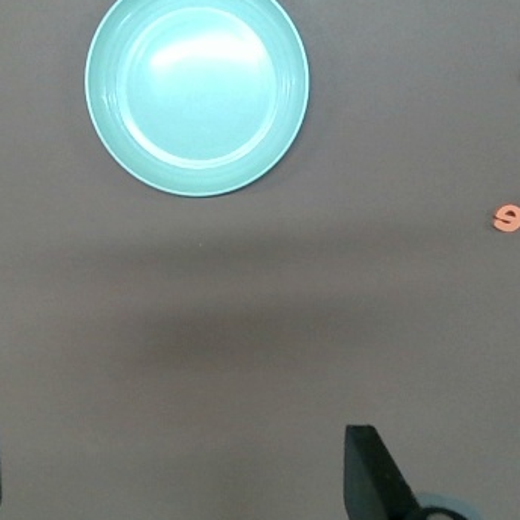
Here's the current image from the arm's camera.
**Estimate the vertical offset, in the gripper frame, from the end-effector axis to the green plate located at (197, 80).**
up by 15.3 centimeters

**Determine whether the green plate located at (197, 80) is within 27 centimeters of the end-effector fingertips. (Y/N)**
N

